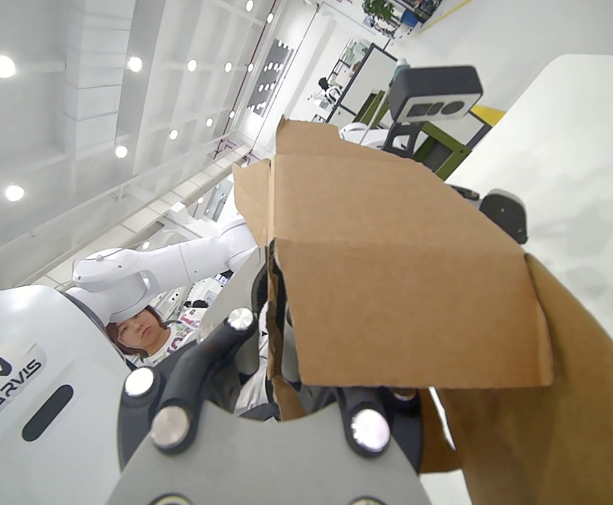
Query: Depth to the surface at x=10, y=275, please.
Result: about 3.25 m
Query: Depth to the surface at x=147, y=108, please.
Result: about 3.93 m
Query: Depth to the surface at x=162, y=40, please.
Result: about 3.50 m
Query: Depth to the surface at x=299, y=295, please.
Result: about 0.07 m
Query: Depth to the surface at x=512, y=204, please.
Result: about 0.21 m
